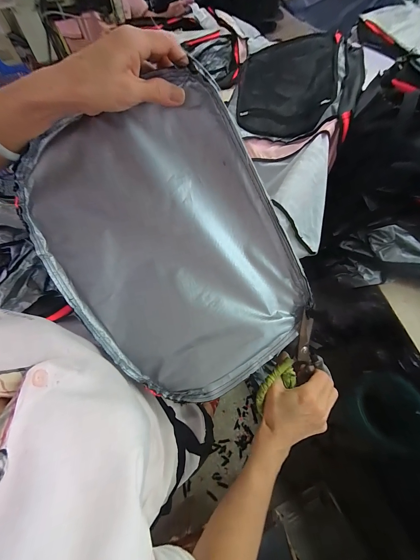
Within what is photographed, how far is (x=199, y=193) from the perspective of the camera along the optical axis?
0.285 metres

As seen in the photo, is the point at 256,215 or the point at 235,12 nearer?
the point at 256,215

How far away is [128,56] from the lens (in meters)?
0.213

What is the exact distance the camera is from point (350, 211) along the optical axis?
67.4 centimetres

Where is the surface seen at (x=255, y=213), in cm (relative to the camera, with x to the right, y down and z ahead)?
(5.4, -8.1, 28.4)

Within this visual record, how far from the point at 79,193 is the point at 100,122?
84 mm

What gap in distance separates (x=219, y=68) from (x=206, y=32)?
0.200 metres

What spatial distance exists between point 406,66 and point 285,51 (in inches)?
17.18

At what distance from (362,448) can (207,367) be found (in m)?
1.165

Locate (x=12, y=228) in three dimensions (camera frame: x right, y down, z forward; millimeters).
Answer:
(-568, -149, 675)

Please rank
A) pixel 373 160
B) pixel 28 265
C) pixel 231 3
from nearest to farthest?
pixel 373 160, pixel 28 265, pixel 231 3

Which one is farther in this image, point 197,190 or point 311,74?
point 311,74

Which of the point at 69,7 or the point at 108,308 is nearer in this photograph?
the point at 108,308

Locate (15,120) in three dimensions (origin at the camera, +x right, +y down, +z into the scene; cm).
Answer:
(-20.3, -16.7, 24.3)

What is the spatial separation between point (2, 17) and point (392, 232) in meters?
1.329

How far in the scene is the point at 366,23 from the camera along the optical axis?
1097 mm

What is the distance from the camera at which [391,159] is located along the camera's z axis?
0.543m

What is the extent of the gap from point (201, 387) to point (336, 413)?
120.2 cm

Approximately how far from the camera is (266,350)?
32.6 cm

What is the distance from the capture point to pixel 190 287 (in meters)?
0.317

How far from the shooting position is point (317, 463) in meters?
1.097

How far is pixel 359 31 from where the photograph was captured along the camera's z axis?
115.1cm

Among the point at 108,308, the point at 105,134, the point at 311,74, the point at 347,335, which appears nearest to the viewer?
the point at 105,134
